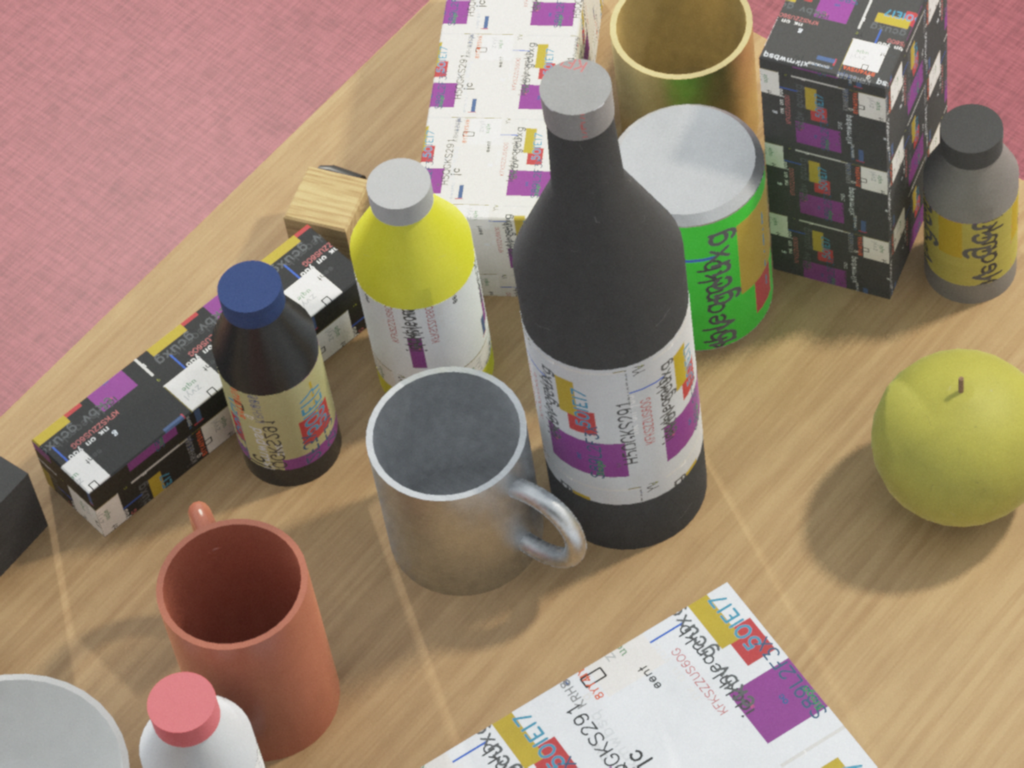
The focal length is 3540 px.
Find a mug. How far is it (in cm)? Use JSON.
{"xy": [456, 454], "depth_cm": 171.5}
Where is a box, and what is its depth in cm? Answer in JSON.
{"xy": [181, 395], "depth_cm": 171.9}
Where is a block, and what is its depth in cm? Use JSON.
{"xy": [328, 206], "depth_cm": 178.4}
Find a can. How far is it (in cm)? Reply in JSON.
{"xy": [710, 212], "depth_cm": 166.3}
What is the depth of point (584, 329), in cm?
154.4
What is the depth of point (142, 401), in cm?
171.9
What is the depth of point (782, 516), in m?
1.69
